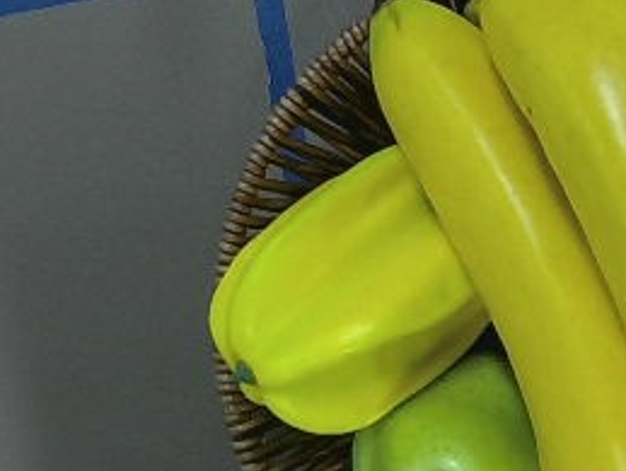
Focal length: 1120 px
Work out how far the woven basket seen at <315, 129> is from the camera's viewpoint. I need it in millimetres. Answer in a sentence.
From where the picture was taken, the woven basket seen at <315, 129> is about 353 millimetres away.

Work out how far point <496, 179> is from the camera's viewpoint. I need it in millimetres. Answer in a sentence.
From where the picture was taken, point <496, 179> is about 280 millimetres away.

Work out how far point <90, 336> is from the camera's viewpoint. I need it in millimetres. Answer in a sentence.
From where the picture was taken, point <90, 336> is about 399 millimetres away.

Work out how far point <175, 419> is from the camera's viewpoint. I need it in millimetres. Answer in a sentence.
From where the picture was taken, point <175, 419> is about 397 millimetres away.

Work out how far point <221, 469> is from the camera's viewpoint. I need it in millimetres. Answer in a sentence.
From where the picture was taken, point <221, 469> is about 397 millimetres away.

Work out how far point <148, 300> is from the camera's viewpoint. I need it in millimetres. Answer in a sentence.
From where the picture was taken, point <148, 300> is about 395 millimetres away.

